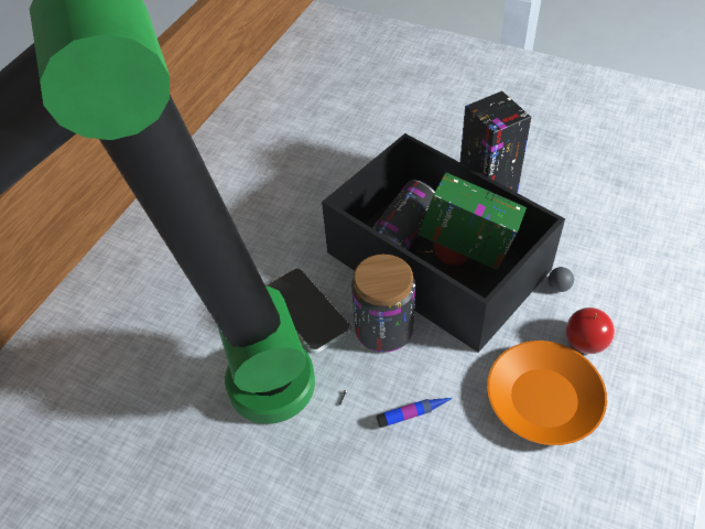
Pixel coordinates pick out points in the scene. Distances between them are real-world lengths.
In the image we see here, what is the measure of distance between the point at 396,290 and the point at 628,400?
1.177 ft

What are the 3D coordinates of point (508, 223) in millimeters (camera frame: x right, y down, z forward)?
(223, -59, 1042)

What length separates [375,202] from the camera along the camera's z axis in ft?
4.004

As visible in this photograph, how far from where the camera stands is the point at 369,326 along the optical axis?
1024mm

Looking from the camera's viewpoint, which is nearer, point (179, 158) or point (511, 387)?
point (179, 158)

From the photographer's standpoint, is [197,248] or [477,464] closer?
[197,248]

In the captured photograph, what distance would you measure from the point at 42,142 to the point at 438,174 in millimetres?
715

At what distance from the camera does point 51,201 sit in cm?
110.7

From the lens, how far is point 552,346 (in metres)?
1.040

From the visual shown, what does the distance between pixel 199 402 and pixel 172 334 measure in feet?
0.426

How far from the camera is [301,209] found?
4.138 feet

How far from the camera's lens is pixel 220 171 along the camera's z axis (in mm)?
1331

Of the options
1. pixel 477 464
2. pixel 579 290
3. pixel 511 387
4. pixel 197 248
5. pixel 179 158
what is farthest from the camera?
pixel 579 290

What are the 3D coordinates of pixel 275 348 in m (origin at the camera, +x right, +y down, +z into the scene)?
(-0.093, 0.102, 0.891)

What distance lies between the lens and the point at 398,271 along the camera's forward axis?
3.286ft

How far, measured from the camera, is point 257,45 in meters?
1.509

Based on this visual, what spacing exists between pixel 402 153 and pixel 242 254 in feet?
1.604

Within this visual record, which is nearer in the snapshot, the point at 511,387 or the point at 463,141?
the point at 511,387

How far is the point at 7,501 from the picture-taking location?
0.957 meters

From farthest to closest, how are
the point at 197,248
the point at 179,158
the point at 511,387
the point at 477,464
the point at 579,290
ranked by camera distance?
the point at 579,290, the point at 511,387, the point at 477,464, the point at 197,248, the point at 179,158

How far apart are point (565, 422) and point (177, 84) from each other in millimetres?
861

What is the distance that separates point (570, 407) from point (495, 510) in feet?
0.602

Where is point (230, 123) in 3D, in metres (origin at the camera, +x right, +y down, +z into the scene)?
(-0.233, -0.270, 1.413)
